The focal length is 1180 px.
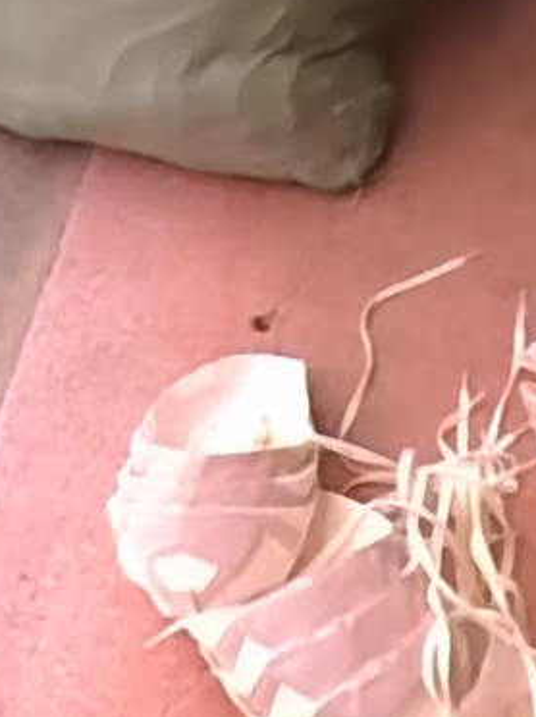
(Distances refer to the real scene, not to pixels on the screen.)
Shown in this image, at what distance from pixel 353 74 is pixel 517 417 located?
0.379 meters

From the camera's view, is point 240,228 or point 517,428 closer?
point 517,428

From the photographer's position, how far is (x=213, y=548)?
0.835m

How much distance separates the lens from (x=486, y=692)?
2.534 ft

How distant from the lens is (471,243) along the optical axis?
3.769 ft

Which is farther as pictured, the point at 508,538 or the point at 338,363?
the point at 338,363

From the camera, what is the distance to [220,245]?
1.175 meters

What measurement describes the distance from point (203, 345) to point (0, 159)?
1.287 feet

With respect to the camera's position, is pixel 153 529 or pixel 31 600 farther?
pixel 31 600

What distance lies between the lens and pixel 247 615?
31.21 inches

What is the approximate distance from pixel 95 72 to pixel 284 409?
1.307ft

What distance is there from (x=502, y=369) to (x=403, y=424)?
0.108 metres

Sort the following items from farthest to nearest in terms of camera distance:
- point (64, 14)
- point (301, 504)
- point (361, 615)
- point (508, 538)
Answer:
point (64, 14)
point (508, 538)
point (301, 504)
point (361, 615)

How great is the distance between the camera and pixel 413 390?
107.8cm

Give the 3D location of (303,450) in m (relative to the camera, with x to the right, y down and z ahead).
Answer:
(0.026, 0.067, 0.879)

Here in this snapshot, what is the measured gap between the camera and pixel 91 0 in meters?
1.088

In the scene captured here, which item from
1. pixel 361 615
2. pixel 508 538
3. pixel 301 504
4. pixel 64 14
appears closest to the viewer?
pixel 361 615

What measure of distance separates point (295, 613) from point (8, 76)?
64.5 centimetres

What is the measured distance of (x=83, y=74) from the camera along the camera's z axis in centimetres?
112.2

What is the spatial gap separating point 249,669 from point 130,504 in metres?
0.146

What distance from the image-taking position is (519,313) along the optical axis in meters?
1.115

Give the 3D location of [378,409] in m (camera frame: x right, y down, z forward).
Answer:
(0.100, 0.046, 1.073)

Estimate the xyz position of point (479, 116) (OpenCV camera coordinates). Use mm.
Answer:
(237, -272, 1316)
